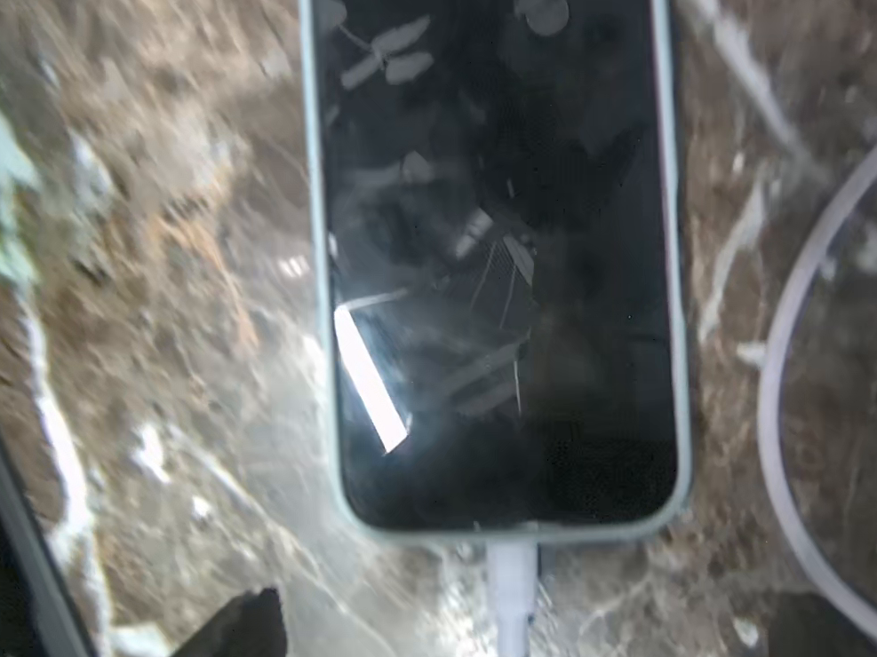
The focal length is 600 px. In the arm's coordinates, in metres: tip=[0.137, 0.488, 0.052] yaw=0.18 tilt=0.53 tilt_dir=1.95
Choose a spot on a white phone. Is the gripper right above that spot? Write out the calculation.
White phone: pixel (488, 75)
Spot straight below the gripper: (536, 546)
Error right in the image ≈ -0.011 m
Error up in the image ≈ 0.091 m
Image right, in the arm's axes = (cos(yaw), sin(yaw)) = (cos(0.18), sin(0.18)) = (0.984, 0.179)
Image up, in the arm's axes = (-sin(yaw), cos(yaw)) = (-0.179, 0.984)
Move = error right × image right + error up × image up = -0.011 × (0.984, 0.179) + 0.091 × (-0.179, 0.984) = (-0.027, 0.088) m
New position = tip + move = (0.137, 0.488) + (-0.027, 0.088) = (0.110, 0.576) m
Length of the move = √((-0.027)² + 0.088²) = 0.092 m
Lined up (within 0.02 m)? 0.092 ≥ 0.02, so no
